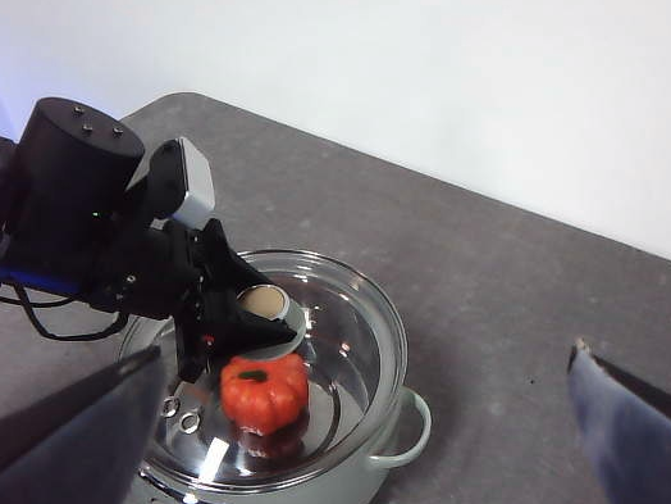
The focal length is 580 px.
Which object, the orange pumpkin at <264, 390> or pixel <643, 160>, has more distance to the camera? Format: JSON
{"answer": "pixel <643, 160>"}
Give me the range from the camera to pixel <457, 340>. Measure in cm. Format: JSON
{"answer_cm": 67.4}
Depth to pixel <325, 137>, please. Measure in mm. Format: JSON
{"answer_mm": 1003}
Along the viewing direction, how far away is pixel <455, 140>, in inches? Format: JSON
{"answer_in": 33.9}
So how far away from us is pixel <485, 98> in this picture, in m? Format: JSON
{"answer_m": 0.792}
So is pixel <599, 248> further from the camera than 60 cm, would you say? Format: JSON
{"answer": true}
